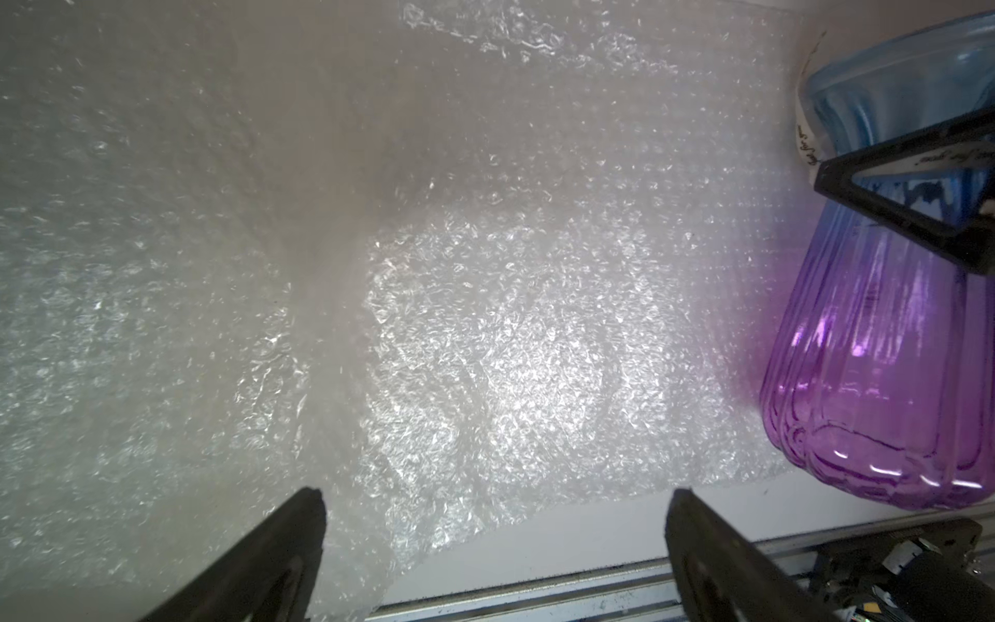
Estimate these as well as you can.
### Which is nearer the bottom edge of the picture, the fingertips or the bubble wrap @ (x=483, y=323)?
the fingertips

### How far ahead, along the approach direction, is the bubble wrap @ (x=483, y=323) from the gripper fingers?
0.12 m

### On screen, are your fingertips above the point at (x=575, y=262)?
no

